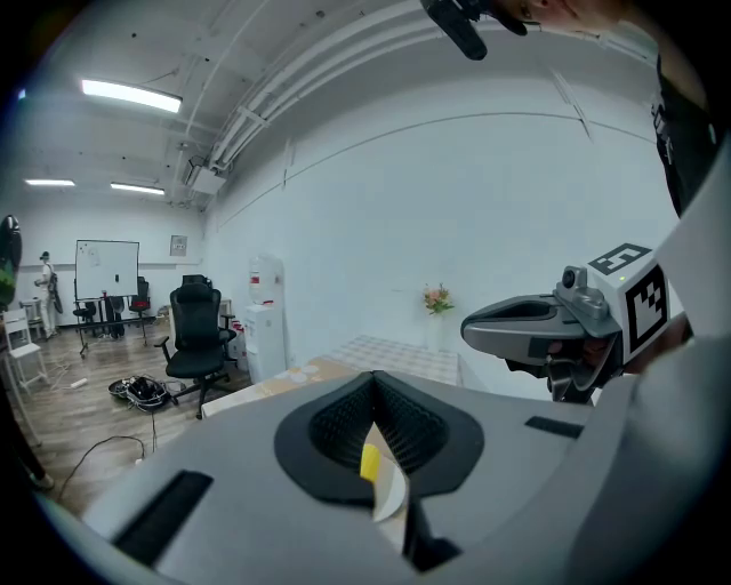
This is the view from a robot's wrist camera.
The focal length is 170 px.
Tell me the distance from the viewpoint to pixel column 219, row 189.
approximately 2883 mm
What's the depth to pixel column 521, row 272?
approximately 657 mm
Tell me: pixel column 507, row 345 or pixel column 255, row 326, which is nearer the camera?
pixel column 507, row 345
